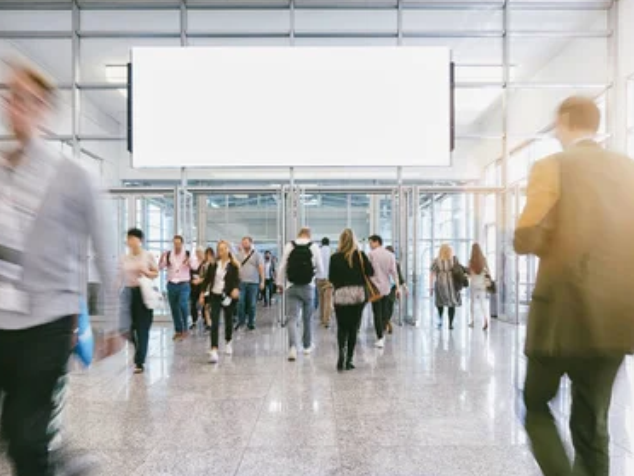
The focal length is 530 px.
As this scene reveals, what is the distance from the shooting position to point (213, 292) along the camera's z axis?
23.3ft

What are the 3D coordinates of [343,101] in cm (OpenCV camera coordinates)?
(59, -305, 1183)

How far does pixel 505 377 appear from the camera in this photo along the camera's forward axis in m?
5.87

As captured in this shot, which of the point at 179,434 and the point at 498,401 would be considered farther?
the point at 498,401

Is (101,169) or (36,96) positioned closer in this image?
(36,96)

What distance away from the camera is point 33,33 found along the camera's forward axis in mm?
12296

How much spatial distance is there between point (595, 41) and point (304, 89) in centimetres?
702

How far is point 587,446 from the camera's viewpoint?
84.0 inches

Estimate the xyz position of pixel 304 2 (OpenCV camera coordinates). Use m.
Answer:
(-0.29, -5.34, 11.95)

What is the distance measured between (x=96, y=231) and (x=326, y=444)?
7.92ft

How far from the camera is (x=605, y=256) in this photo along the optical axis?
1.96 metres

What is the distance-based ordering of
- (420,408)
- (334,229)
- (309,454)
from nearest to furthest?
1. (309,454)
2. (420,408)
3. (334,229)

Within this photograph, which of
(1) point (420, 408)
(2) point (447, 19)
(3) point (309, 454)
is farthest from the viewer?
(2) point (447, 19)

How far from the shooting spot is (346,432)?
4.02 m

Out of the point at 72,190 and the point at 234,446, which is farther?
the point at 234,446

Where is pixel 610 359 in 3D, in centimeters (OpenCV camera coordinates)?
(112, 46, 201)

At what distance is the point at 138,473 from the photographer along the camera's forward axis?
3288 mm

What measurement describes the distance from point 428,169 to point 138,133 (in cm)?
686

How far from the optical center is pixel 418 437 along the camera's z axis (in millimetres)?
3886

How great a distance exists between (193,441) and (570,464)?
8.72ft

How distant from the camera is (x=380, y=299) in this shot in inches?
323

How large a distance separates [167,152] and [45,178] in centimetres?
1033

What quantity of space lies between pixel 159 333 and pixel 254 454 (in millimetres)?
7051
